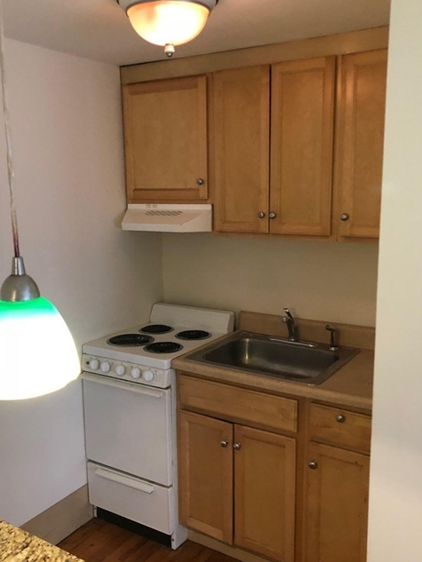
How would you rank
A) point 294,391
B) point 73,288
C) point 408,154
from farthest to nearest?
point 73,288
point 294,391
point 408,154

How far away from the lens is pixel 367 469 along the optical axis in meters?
2.20

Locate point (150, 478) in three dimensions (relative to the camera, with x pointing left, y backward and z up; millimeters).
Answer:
(300, -2709, -977)

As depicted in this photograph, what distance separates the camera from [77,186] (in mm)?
2702

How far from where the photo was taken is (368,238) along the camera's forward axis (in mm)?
2373

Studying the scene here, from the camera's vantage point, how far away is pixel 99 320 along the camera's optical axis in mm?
2911

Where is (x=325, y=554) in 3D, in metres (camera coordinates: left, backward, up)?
(-0.49, -2.34, -1.16)

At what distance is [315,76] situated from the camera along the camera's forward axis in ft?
7.80

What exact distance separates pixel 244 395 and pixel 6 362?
62.4 inches

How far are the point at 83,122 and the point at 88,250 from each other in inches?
25.2

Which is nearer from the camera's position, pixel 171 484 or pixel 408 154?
pixel 408 154

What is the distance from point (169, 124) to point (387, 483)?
1.93 meters

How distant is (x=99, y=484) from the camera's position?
113 inches

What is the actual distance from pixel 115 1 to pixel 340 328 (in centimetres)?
182

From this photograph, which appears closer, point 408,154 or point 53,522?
point 408,154

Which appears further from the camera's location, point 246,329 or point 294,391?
point 246,329

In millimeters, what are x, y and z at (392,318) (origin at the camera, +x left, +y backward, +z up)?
(-550, -1676, -113)

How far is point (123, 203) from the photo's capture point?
118 inches

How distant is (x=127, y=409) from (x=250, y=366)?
699mm

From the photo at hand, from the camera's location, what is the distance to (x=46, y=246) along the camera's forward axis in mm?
2555

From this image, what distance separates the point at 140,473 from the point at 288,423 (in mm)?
862

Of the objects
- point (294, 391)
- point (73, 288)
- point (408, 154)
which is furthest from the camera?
point (73, 288)

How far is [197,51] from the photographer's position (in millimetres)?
2564
